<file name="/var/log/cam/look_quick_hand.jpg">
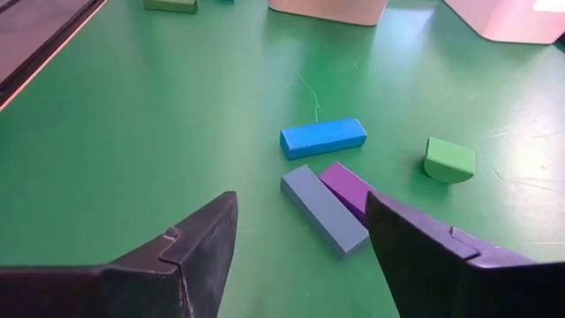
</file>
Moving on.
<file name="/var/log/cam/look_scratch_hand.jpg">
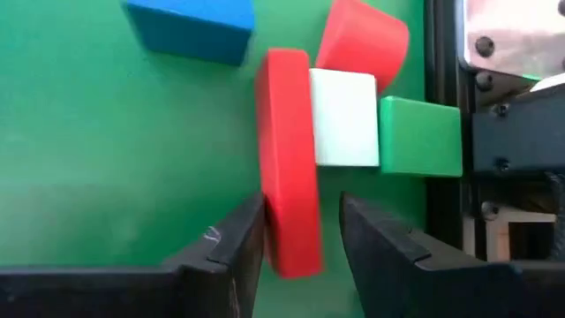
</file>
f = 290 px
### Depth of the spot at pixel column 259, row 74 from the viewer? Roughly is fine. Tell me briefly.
It's about 4in away.

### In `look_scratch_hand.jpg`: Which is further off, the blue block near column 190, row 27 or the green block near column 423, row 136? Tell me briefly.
That would be the green block.

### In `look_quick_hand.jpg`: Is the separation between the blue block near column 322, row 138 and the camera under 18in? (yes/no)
Yes.

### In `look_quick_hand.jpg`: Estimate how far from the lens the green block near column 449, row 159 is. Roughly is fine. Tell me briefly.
Around 9in.

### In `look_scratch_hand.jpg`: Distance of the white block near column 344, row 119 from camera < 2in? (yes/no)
No.

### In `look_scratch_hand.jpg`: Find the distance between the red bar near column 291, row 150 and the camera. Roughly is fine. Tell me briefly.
Approximately 4in.

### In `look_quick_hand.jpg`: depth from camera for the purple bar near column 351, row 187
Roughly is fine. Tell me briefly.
That's 9in.

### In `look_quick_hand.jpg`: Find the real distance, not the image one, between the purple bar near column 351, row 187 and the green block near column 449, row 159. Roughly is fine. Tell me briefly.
Somewhere around 4in.

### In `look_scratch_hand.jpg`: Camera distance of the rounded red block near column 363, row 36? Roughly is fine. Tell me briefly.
Its depth is about 4in.

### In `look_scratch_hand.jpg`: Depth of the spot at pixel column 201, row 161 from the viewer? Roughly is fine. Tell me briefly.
5in from the camera.

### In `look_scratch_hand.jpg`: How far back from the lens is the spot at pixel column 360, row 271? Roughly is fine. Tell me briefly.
It's 3in away.

